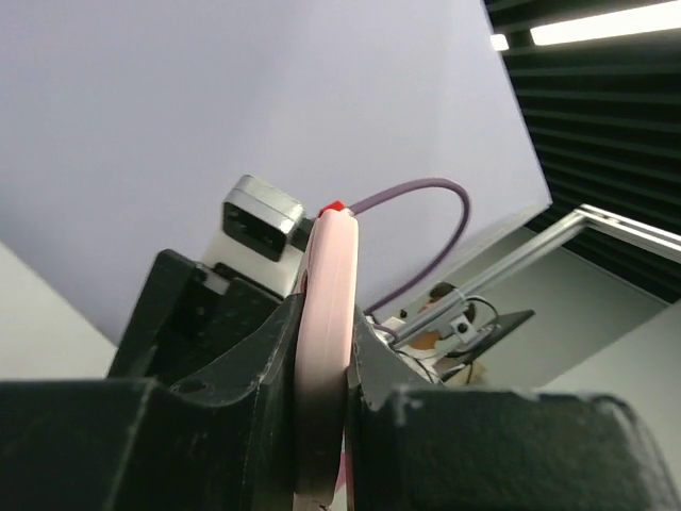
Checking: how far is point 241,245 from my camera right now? Approximately 0.9 ft.
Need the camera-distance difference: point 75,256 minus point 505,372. Approximately -6.5 ft.
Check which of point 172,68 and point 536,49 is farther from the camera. Point 536,49.
